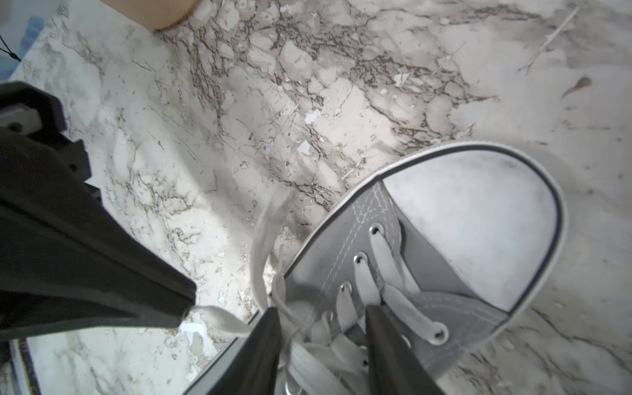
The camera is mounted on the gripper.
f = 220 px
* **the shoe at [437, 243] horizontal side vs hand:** right
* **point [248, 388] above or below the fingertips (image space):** below
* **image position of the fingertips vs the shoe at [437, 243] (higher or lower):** lower
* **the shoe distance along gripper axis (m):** 0.012
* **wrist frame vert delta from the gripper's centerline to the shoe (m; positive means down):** -0.031
